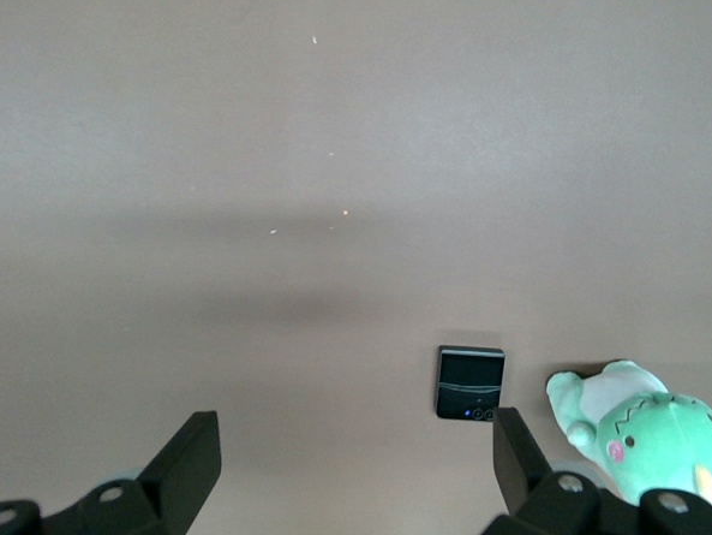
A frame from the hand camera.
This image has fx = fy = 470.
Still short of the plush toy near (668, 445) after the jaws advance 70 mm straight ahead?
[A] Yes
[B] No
A
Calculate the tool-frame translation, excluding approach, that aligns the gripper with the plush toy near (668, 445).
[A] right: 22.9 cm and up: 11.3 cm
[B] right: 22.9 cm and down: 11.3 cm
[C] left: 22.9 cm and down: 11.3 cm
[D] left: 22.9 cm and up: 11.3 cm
B
